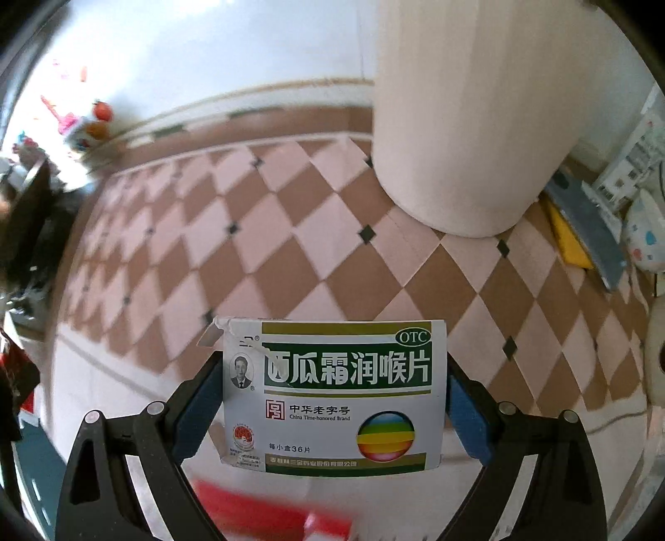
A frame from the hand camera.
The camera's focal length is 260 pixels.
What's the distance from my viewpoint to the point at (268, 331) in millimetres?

Around 103 millimeters

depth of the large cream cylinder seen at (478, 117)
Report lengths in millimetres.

Around 94 millimeters

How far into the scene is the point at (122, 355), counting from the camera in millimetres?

Around 187 millimeters

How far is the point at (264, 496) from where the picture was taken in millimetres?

Around 136 millimeters

